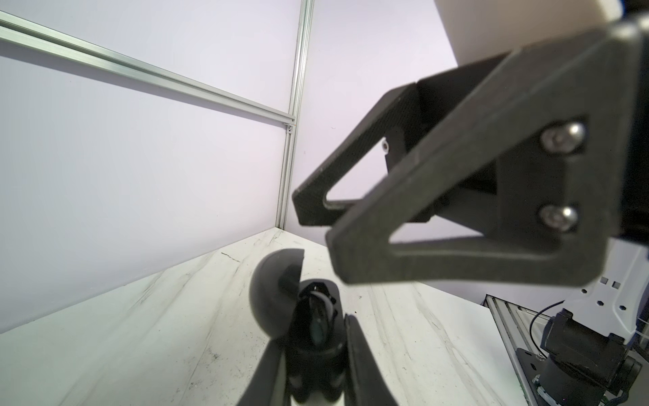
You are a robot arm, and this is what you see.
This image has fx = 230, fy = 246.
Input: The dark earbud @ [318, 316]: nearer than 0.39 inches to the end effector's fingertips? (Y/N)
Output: N
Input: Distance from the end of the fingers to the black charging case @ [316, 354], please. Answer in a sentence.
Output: From the fingertips, the distance to the black charging case @ [316, 354] comes to 25 millimetres.
